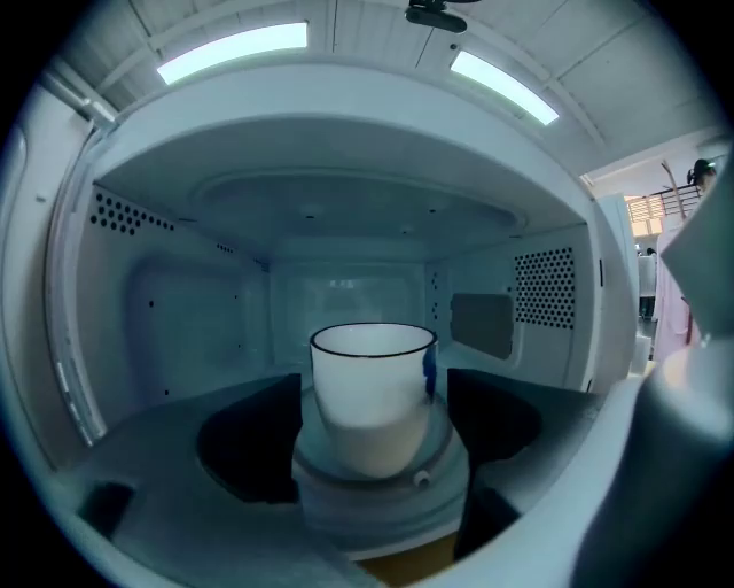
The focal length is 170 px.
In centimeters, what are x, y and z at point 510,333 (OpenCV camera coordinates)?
(15.0, 4.3, 15.1)

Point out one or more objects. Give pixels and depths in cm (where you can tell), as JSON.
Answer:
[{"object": "white cup", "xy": [371, 393], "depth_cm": 8.7}, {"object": "turntable", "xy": [377, 484]}]

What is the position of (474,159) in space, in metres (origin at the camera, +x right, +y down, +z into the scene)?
(0.039, -0.050, 0.049)

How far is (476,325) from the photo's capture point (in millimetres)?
206

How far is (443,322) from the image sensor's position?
281mm

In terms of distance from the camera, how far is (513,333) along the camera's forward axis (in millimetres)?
147

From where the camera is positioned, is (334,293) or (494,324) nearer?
(494,324)

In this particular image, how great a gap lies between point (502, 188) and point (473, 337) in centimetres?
20.0

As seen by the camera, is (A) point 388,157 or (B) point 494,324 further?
(B) point 494,324

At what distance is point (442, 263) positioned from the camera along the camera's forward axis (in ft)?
0.905

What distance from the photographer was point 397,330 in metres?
0.133

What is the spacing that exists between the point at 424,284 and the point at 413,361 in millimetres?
248

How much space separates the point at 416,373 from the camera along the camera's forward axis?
9.2cm

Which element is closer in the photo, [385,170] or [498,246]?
[385,170]

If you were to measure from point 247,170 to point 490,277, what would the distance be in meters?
0.235

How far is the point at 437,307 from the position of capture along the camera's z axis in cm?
29.7

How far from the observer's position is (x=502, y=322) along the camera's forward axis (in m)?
0.163

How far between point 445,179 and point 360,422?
134mm
